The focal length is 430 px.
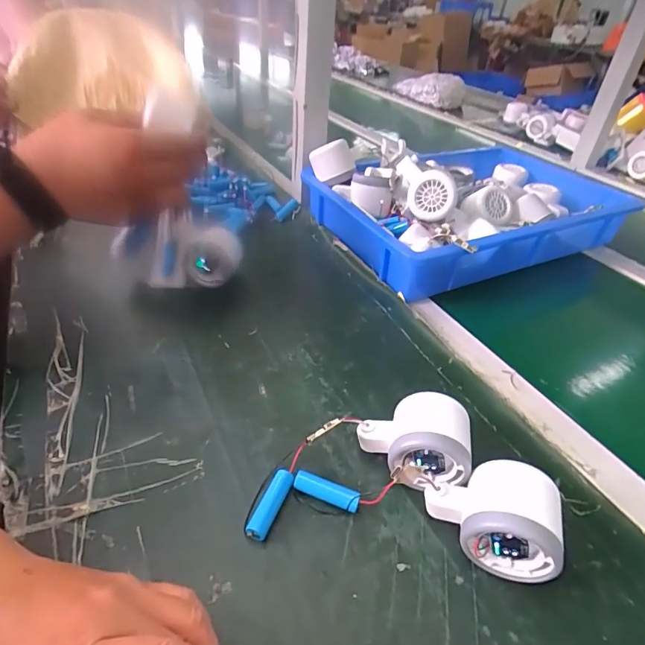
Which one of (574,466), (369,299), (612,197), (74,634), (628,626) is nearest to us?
(74,634)

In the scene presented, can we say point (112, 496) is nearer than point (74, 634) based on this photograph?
No

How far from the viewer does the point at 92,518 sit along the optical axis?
29.4 centimetres

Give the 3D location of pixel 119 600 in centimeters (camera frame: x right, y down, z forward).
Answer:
(-9.9, 13.6, 20.8)

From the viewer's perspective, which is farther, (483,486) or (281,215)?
(281,215)

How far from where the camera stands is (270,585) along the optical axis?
0.880ft

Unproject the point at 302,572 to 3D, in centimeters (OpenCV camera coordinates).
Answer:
(-1.3, 16.2, 27.6)

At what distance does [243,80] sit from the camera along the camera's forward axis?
1.812 meters

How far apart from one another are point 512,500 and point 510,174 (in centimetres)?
62.6

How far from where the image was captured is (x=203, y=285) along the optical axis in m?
0.511

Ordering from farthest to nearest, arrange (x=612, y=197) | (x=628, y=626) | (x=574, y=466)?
(x=612, y=197) → (x=574, y=466) → (x=628, y=626)

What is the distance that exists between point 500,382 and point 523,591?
7.46 inches

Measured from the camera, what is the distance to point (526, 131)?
110.0cm

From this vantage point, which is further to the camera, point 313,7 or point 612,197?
point 612,197

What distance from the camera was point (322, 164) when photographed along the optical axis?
627mm

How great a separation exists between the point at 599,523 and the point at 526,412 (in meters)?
0.101

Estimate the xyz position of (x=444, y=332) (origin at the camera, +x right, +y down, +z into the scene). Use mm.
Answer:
(136, 11, 475)

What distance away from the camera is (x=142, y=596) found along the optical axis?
0.720 feet

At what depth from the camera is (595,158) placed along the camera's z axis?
930 millimetres

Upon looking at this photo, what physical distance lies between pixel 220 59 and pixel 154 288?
1.626 metres

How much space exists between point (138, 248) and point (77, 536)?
0.319 metres

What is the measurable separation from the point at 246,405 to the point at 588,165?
3.104ft

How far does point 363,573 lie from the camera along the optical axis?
279mm
